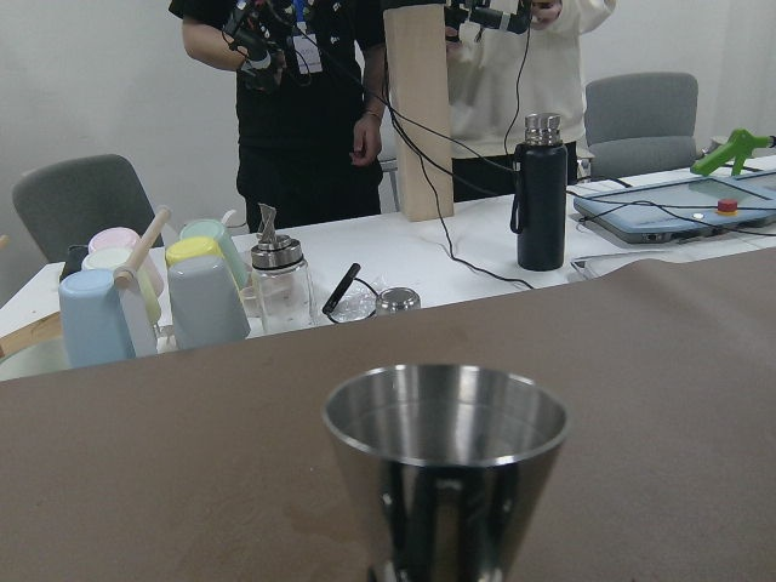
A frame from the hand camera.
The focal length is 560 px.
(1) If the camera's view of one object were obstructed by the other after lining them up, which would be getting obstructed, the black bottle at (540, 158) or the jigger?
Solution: The black bottle.
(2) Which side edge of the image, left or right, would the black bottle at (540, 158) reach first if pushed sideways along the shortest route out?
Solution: Right.
